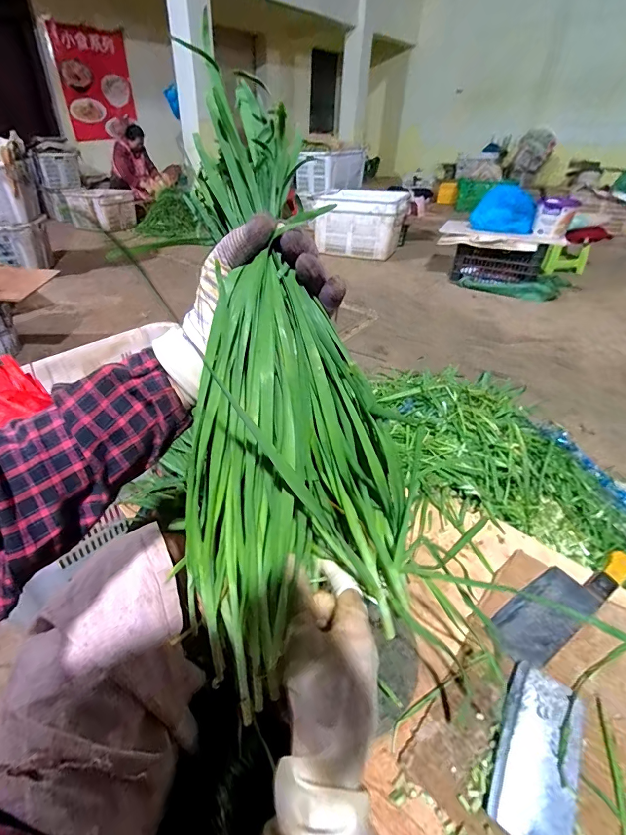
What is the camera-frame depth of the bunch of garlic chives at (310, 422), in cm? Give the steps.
Edge pixels: (246, 72), (246, 718)
True size across the line of sight ≈ 50.3 cm
Size in pixels = 718 - 72 = 646 px
Focal length ≈ 390 px
Distance = focal length * true size / size in pixels = 390 * 50.3 / 646 = 30.4 cm
